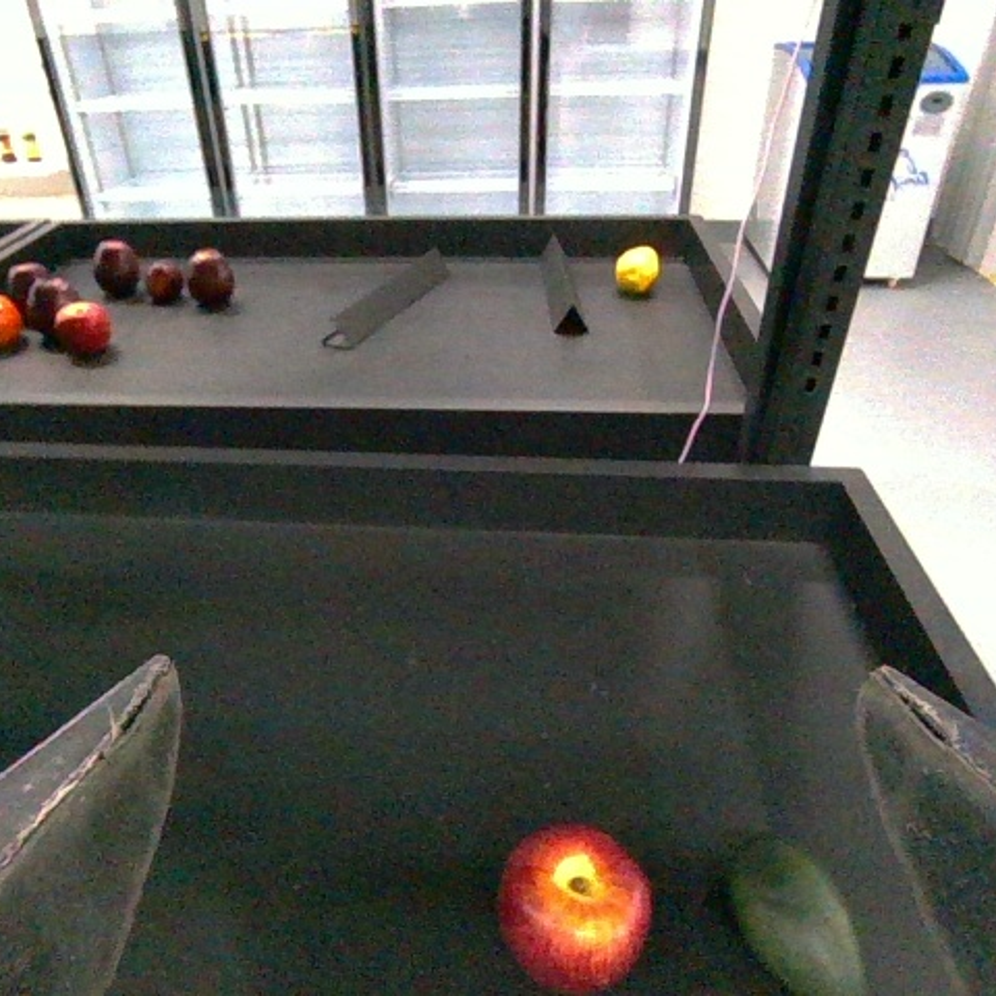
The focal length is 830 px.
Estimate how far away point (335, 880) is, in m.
0.501
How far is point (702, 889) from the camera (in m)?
0.489
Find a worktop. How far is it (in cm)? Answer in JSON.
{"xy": [409, 687], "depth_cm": 63.7}
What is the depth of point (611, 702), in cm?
62.1
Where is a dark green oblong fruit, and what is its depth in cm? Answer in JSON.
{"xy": [791, 914], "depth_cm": 43.2}
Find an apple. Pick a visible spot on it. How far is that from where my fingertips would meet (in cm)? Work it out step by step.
Where the fingertips would meet: at (515, 693), depth ≈ 10.0 cm
Apple: at (573, 909), depth ≈ 41.8 cm
Ahead = object depth − fingertip depth = 41.8 − 10.0 = 31.8 cm
Right of the fingertips ≈ 5.5 cm
Down from the fingertips ≈ 18.2 cm
Total distance = √(ahead² + right² + down²) = √(31.8² + 5.5² + 18.2²) = 37.1 cm
